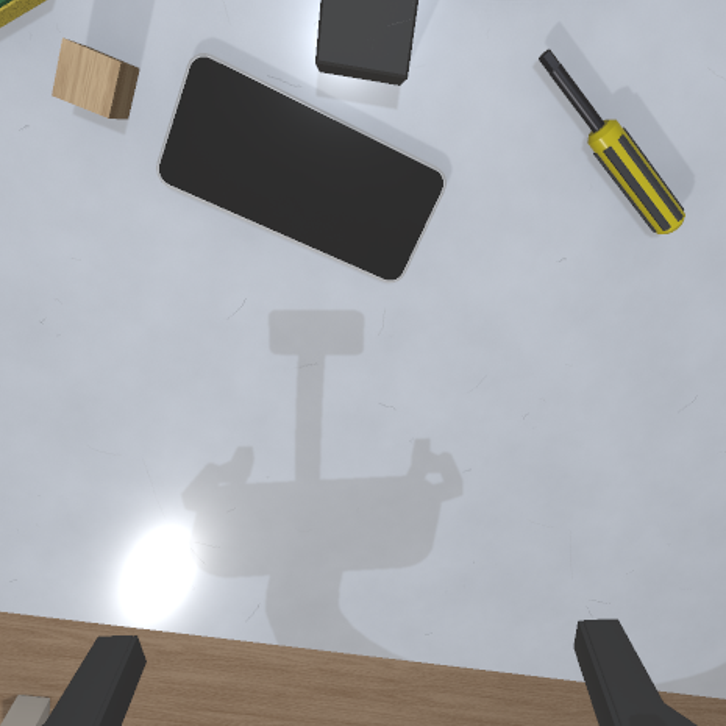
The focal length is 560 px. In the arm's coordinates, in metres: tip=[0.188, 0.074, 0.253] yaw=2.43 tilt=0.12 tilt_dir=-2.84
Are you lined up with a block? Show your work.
Block: at (367, 27)
Where the gripper would land: (351, 314)
Gap right in the picture ≈ 0.016 m
Gap up in the picture ≈ 0.155 m
Picture right, in the arm's axes = (cos(yaw), sin(yaw)) = (cos(2.43), sin(2.43)) = (-0.757, 0.653)
Picture up, in the arm's axes = (-sin(yaw), cos(yaw)) = (-0.653, -0.757)
Move = gap right * picture right + gap up * picture up = 0.016 * (-0.757, 0.653) + 0.155 * (-0.653, -0.757) = (-0.113, -0.107) m
New position = tip + move = (0.188, 0.074) + (-0.113, -0.107) = (0.075, -0.033) m
Length of the move = sqrt((-0.113)^2 + (-0.107)^2) = 0.156 m
Lined up (within 0.02 m)? 0.156 >= 0.02, so no
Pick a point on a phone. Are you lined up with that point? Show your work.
Phone: at (297, 170)
Where the gripper would land: (351, 314)
Gap right in the picture ≈ -0.026 m
Gap up in the picture ≈ 0.090 m
Picture right, in the arm's axes = (cos(yaw), sin(yaw)) = (cos(2.43), sin(2.43)) = (-0.757, 0.653)
Picture up, in the arm's axes = (-sin(yaw), cos(yaw)) = (-0.653, -0.757)
Move = gap right * picture right + gap up * picture up = -0.026 * (-0.757, 0.653) + 0.090 * (-0.653, -0.757) = (-0.039, -0.085) m
New position = tip + move = (0.188, 0.074) + (-0.039, -0.085) = (0.149, -0.011) m
Length of the move = sqrt((-0.039)^2 + (-0.085)^2) = 0.094 m
Lined up (within 0.02 m)? 0.094 >= 0.02, so no
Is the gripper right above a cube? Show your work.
Cube: at (94, 80)
Where the gripper would land: (351, 314)
Gap right in the picture ≈ -0.120 m
Gap up in the picture ≈ 0.137 m
Picture right, in the arm's axes = (cos(yaw), sin(yaw)) = (cos(2.43), sin(2.43)) = (-0.757, 0.653)
Picture up, in the arm's axes = (-sin(yaw), cos(yaw)) = (-0.653, -0.757)
Move = gap right * picture right + gap up * picture up = -0.120 * (-0.757, 0.653) + 0.137 * (-0.653, -0.757) = (0.001, -0.182) m
New position = tip + move = (0.188, 0.074) + (0.001, -0.182) = (0.189, -0.108) m
Length of the move = sqrt(0.001^2 + (-0.182)^2) = 0.182 m
Lined up (within 0.02 m)? 0.182 >= 0.02, so no
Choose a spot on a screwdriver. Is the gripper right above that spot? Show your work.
Screwdriver: at (622, 158)
Where the gripper would land: (351, 314)
Gap right in the picture ≈ 0.158 m
Gap up in the picture ≈ 0.090 m
Picture right, in the arm's axes = (cos(yaw), sin(yaw)) = (cos(2.43), sin(2.43)) = (-0.757, 0.653)
Picture up, in the arm's axes = (-sin(yaw), cos(yaw)) = (-0.653, -0.757)
Move = gap right * picture right + gap up * picture up = 0.158 * (-0.757, 0.653) + 0.090 * (-0.653, -0.757) = (-0.178, 0.035) m
New position = tip + move = (0.188, 0.074) + (-0.178, 0.035) = (0.010, 0.109) m
Length of the move = sqrt((-0.178)^2 + 0.035^2) = 0.181 m
Lined up (within 0.02 m)? 0.181 >= 0.02, so no
